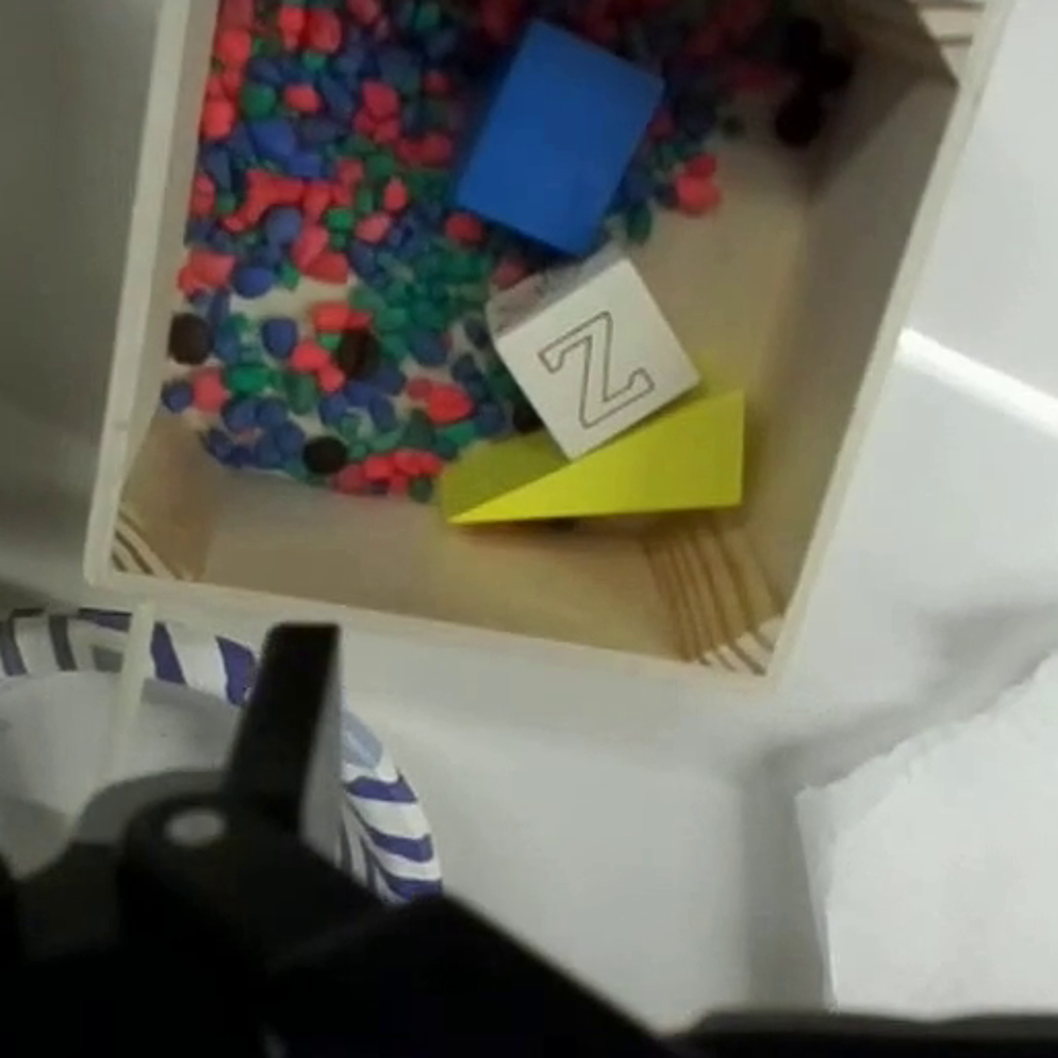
> Determine the physical width of the blue cube.
3.1 centimeters
> Estimate depth: the blue cube.
27.8 centimeters
